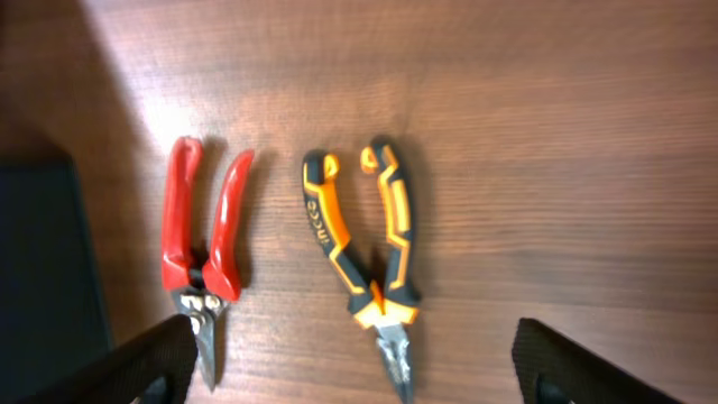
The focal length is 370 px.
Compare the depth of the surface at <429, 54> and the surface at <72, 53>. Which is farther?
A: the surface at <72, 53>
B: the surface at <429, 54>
A
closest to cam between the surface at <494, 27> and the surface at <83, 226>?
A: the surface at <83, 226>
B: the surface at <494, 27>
B
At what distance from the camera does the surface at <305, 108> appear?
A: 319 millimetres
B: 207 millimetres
B
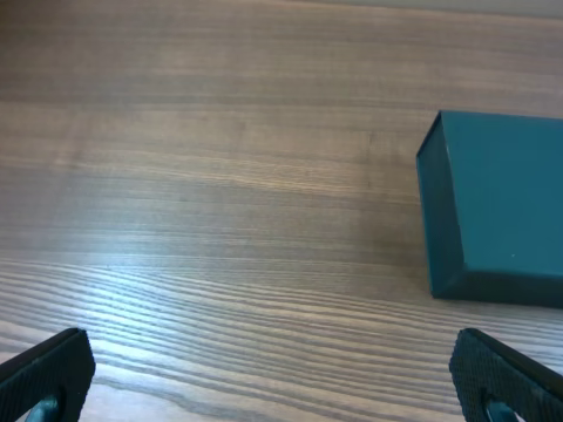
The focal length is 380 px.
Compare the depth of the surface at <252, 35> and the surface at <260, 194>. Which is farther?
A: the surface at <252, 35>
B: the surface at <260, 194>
A
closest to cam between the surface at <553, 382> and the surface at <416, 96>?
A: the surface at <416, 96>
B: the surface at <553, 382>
B
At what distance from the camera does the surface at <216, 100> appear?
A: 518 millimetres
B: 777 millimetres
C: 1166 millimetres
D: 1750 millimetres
A
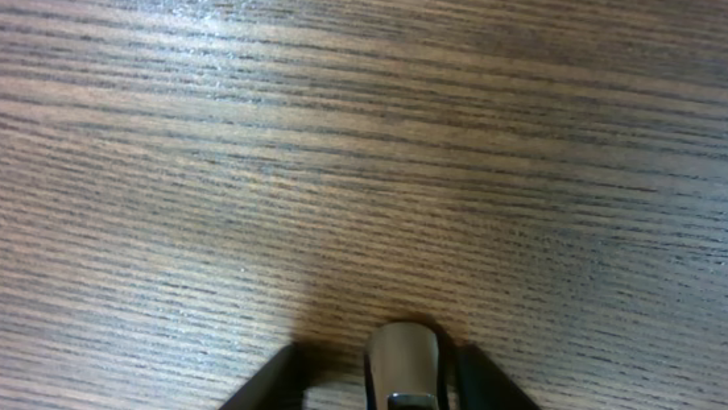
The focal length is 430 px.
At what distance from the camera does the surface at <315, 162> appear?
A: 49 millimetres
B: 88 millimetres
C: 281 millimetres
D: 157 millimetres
B
